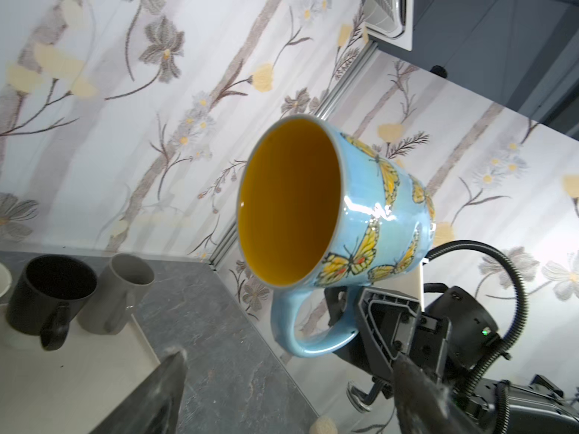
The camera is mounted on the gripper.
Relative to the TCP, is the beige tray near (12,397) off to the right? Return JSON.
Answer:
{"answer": false}
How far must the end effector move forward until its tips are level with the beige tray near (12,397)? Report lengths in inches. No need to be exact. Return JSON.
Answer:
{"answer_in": 5}
